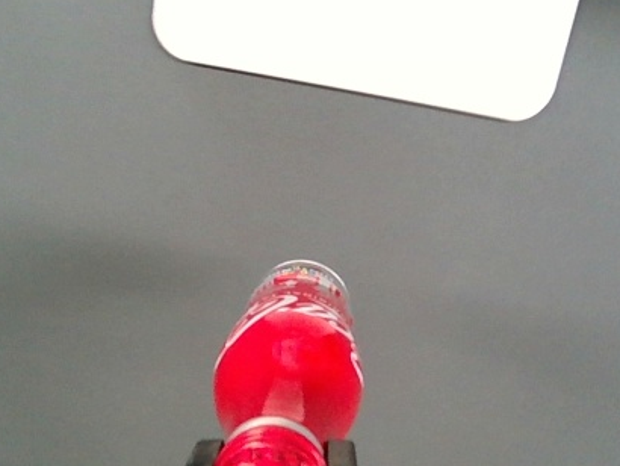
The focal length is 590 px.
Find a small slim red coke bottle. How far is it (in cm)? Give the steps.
Location: (288, 382)
Endpoints: (217, 411), (354, 417)
Apparent size = sqrt((354 - 217)^2 + (417 - 411)^2) = 137 px
Real size ≈ 4.3 cm
Distance = focal length * real size / apparent size = 590 * 4.3 / 137 = 18.5 cm
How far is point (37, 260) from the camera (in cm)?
59.4
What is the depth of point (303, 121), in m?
0.564
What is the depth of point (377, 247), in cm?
60.6
